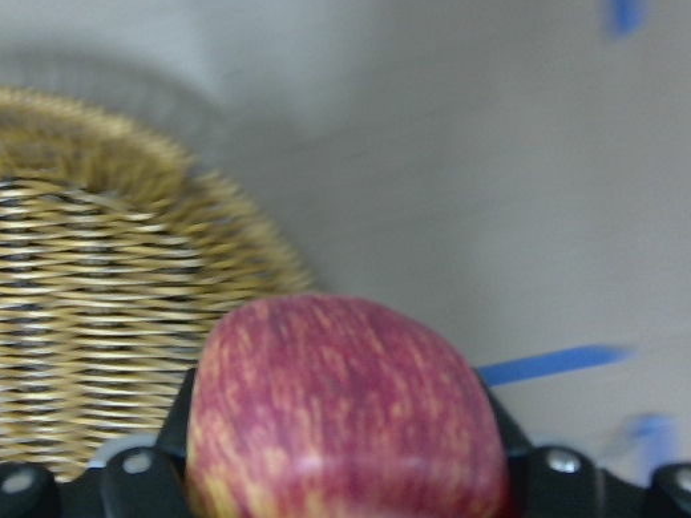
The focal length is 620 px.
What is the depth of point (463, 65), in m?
0.231
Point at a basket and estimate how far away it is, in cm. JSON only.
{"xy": [45, 259], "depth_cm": 25.2}
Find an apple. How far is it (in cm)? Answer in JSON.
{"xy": [335, 411], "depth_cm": 10.2}
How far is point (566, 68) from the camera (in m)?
0.230
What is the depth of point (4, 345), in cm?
26.3
